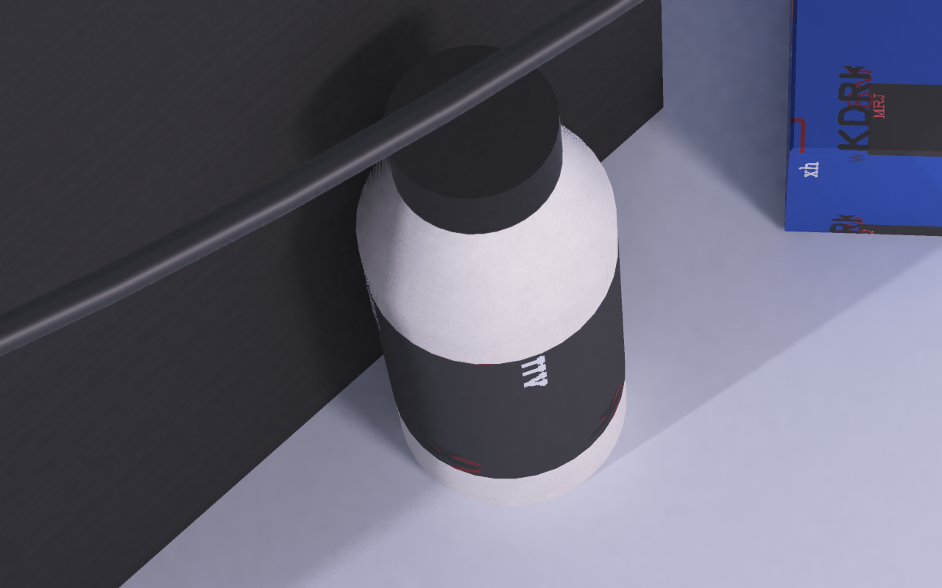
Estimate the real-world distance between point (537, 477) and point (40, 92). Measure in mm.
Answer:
168 millimetres.
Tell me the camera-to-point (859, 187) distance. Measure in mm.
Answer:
561 millimetres.
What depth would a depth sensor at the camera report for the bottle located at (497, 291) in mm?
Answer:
479 millimetres.
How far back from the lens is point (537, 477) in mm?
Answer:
547 millimetres.
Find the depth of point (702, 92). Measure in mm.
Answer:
598 millimetres.
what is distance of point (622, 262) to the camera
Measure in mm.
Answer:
582 millimetres.
